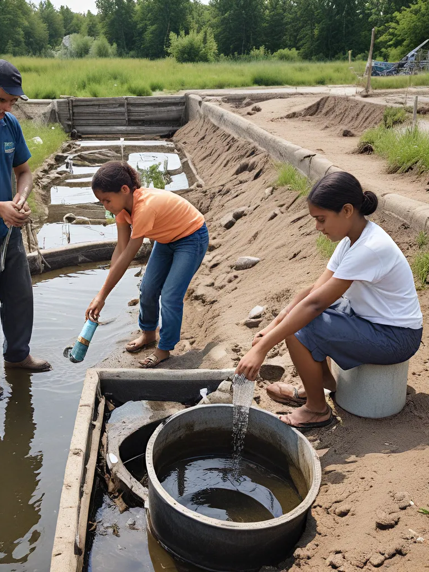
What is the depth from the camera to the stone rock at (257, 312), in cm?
386.5
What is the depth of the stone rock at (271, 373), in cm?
326.6
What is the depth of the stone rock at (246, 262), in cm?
493.4
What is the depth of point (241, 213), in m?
6.26
